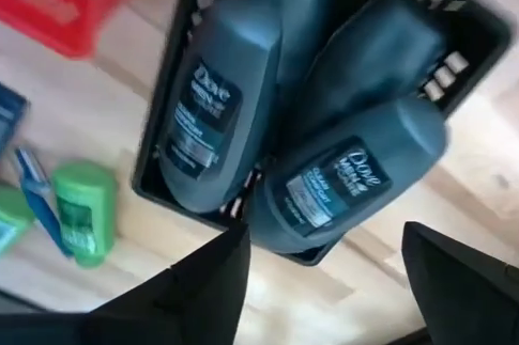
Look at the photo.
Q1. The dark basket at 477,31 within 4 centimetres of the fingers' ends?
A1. nope

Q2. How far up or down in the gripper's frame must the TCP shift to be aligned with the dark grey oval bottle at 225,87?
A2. 4.4 centimetres up

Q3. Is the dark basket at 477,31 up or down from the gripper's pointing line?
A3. up

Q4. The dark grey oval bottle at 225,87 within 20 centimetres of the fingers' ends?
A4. yep

